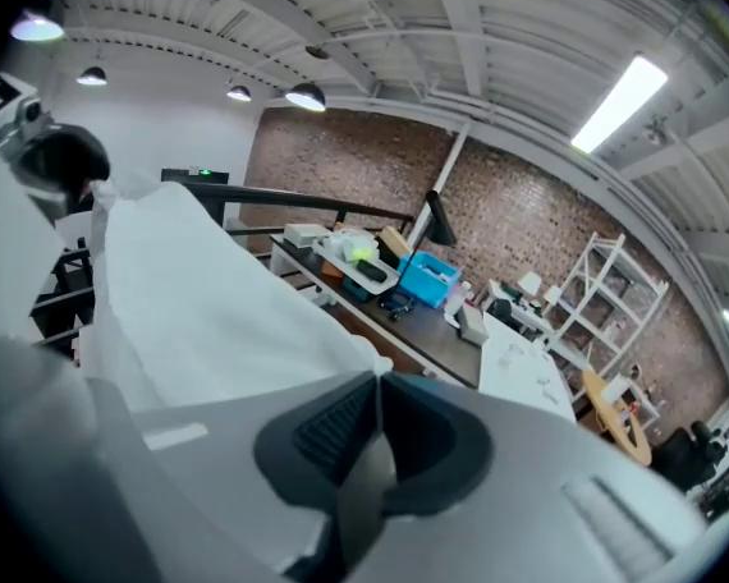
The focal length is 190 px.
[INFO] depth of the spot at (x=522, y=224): 1.9 meters
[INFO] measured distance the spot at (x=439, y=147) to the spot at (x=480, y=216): 1.2 meters
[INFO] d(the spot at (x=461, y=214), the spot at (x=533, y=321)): 1.6 meters
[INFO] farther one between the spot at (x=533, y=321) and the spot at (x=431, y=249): the spot at (x=431, y=249)
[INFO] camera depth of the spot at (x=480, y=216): 2.2 meters
